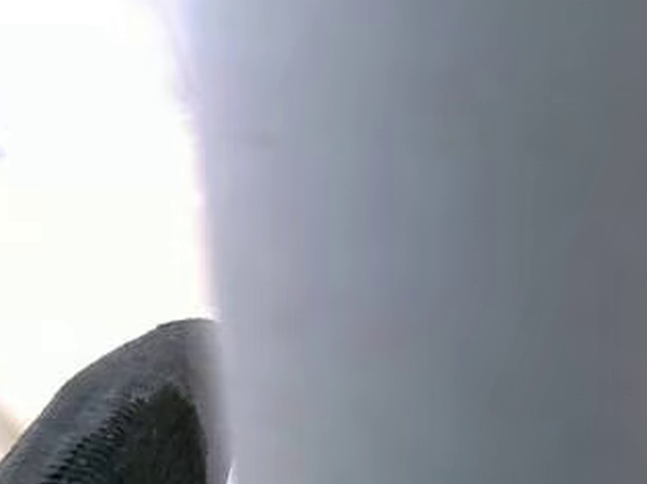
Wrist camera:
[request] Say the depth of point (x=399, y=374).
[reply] The depth is 0.053 meters.
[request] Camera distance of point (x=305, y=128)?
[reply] Point (x=305, y=128) sits about 0.052 meters away.
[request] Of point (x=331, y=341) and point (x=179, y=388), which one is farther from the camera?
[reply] point (x=179, y=388)
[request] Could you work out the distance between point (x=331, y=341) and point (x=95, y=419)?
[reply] Around 0.030 meters, point to point.
